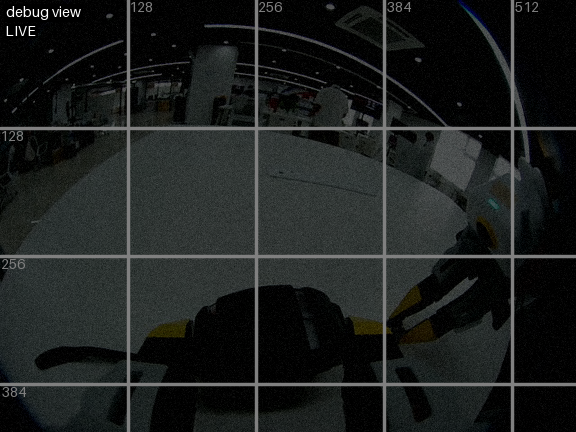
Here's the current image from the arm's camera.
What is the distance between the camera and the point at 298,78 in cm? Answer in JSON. {"answer_cm": 478}
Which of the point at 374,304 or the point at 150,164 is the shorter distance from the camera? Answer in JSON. {"answer": "point at 374,304"}
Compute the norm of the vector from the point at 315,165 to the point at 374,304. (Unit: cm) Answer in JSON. {"answer_cm": 39}
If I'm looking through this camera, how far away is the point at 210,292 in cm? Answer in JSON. {"answer_cm": 16}
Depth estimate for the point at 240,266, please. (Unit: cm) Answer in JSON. {"answer_cm": 19}
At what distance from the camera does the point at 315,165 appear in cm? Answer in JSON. {"answer_cm": 48}
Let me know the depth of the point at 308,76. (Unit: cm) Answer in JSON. {"answer_cm": 462}
